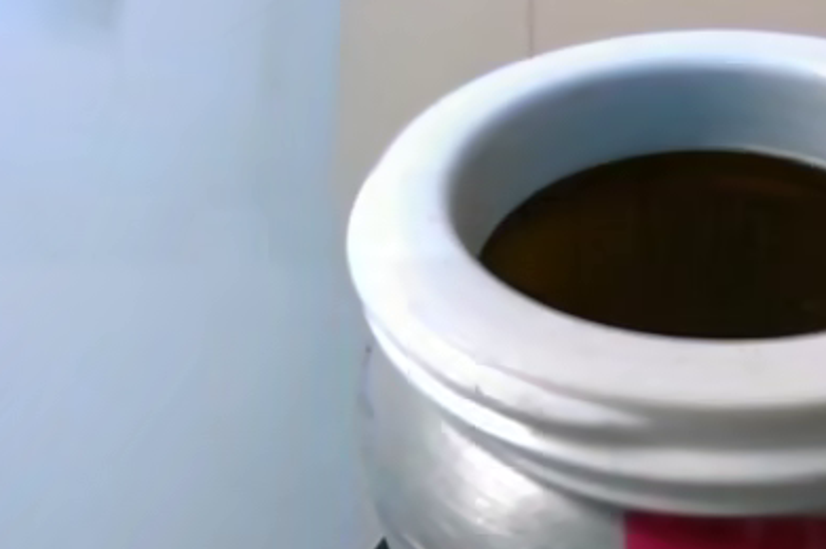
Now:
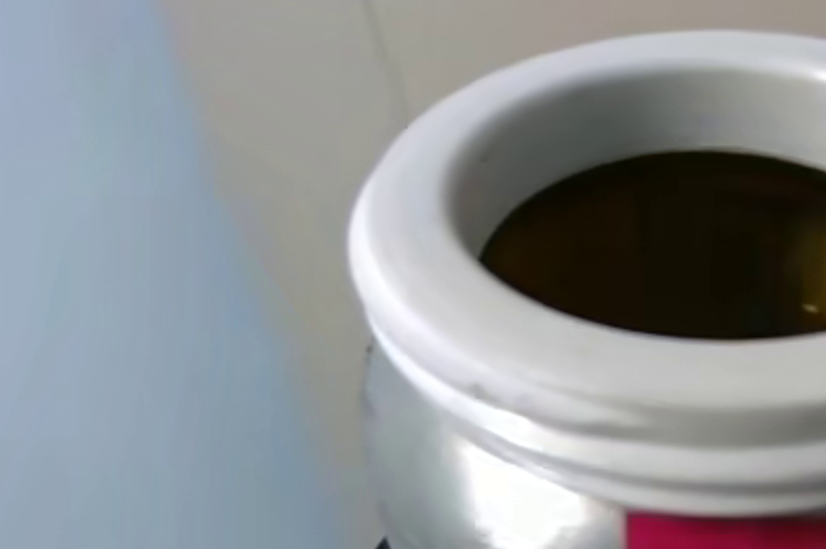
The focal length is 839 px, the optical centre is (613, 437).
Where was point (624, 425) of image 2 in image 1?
moved
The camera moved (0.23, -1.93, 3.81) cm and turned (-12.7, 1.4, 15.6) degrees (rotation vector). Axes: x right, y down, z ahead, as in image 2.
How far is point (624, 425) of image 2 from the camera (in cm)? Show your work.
In image 1: it moved, so can't triangulate
Depth by eye ≈ 5.3 cm
